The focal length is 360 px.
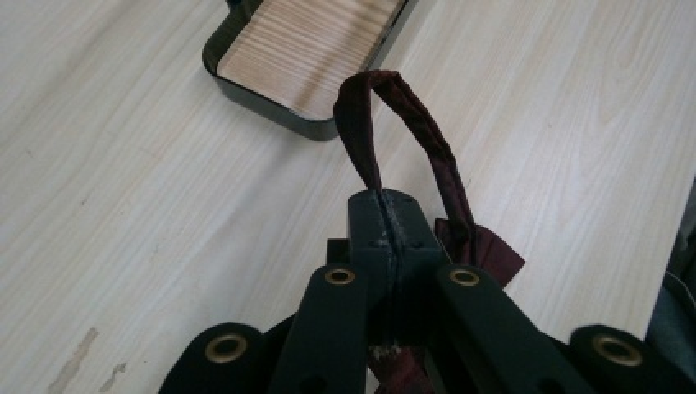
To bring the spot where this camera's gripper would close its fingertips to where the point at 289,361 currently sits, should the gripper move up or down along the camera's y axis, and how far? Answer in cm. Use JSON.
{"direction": "down", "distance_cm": 1.7}

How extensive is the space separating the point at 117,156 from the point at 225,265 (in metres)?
0.104

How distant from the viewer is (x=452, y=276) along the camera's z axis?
0.250 ft

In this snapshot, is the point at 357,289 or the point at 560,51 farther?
the point at 560,51

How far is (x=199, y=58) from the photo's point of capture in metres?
0.253

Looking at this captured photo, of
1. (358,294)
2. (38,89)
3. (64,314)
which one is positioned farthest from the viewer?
(38,89)

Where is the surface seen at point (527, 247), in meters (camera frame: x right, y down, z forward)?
(0.114, 0.032, 0.226)

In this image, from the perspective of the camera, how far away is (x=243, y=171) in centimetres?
23.3

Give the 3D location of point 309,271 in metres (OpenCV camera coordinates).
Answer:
(-0.024, 0.046, 0.218)

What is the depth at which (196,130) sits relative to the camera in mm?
239

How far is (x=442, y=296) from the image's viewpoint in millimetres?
72

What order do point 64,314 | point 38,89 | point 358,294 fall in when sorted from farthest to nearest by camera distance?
1. point 38,89
2. point 64,314
3. point 358,294

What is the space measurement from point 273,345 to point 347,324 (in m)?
0.014

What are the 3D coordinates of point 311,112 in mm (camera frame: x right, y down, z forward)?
(-24, -56, 235)

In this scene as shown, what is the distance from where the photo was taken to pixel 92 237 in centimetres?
22.0

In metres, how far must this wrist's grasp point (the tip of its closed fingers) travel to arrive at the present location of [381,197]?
0.014

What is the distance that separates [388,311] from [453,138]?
0.183m

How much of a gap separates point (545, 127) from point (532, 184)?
1.76 inches

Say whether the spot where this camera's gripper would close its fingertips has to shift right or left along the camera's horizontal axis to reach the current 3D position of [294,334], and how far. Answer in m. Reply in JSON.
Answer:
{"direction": "left", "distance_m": 0.018}

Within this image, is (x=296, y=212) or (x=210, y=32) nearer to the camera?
(x=296, y=212)

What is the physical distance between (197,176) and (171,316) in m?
0.087

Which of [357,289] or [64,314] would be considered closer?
[357,289]

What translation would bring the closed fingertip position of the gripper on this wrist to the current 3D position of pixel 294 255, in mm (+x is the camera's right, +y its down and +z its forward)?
(-43, 28, 107)

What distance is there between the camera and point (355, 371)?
0.051m

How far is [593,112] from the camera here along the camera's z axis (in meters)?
0.251

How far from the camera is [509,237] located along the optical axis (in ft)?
0.746

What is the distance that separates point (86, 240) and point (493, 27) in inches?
12.49
